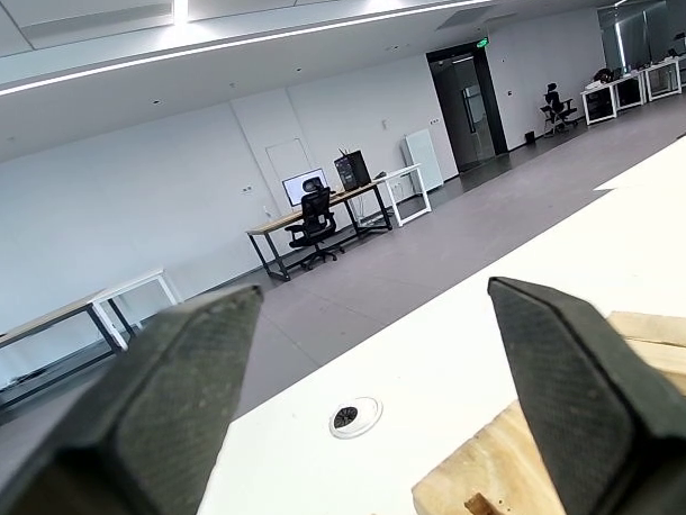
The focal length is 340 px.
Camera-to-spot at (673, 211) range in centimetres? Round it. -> 51 centimetres
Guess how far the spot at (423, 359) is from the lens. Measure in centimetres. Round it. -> 40 centimetres
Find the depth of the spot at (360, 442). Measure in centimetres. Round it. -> 31 centimetres
